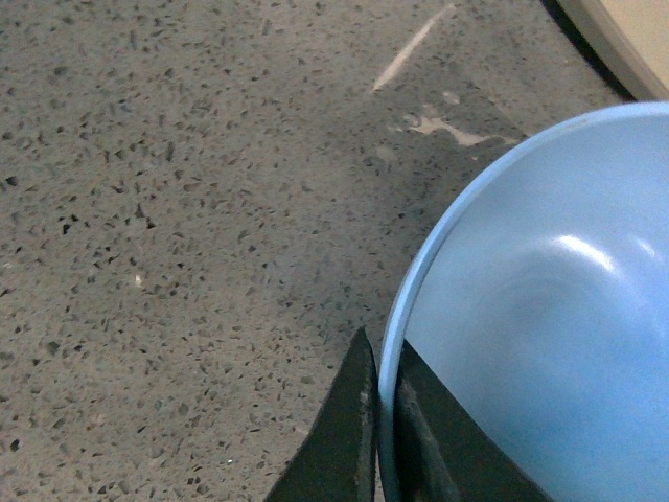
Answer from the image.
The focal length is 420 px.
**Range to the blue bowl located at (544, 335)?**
Roughly 13.3 centimeters.

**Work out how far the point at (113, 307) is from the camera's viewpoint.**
Roughly 11.7 centimeters.

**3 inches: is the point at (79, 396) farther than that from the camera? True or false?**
True.

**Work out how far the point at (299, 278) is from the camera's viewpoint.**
Roughly 13.6 centimeters.

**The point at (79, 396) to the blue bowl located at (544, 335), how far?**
Roughly 13.9 centimeters.

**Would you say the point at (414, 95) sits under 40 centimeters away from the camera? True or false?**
True.

